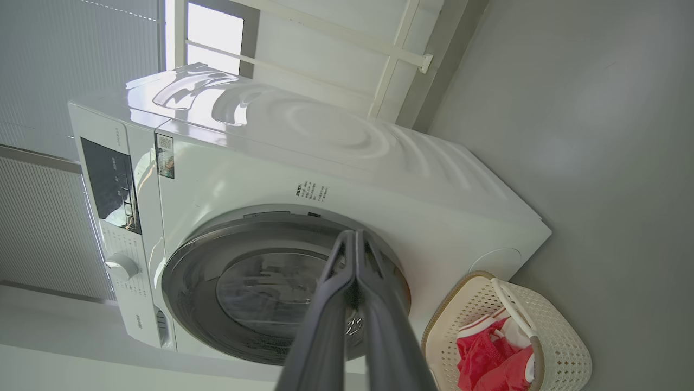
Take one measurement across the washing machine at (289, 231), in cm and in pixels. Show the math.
Physical span ~ 64.7 cm
Edge pixels: (249, 362), (329, 105)
Span in the image = sqrt((329 - 249)**2 + (362 - 105)**2) = 269 px
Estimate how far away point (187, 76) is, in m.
0.59
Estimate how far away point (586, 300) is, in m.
0.41
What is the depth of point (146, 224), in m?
0.44
